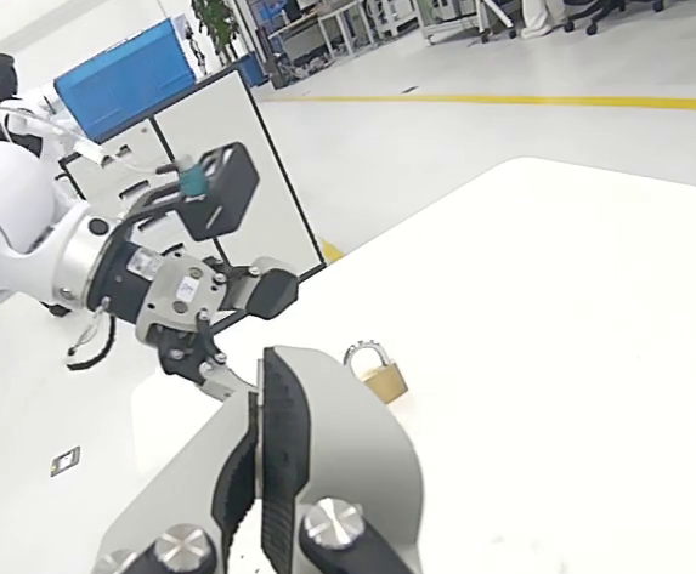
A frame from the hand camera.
Between pixel column 45, row 545 and pixel column 561, row 403, the one closer to the camera is pixel column 561, row 403.
The camera sees pixel column 497, row 195 at a depth of 0.7 metres.
A straight line from pixel column 497, row 195 to pixel column 45, row 545 would be 1.8 metres long.
Pixel column 122, row 57 has a depth from the camera of 2.1 metres.
Between pixel column 122, row 57 and pixel column 72, row 562, the distance is 1.8 metres.
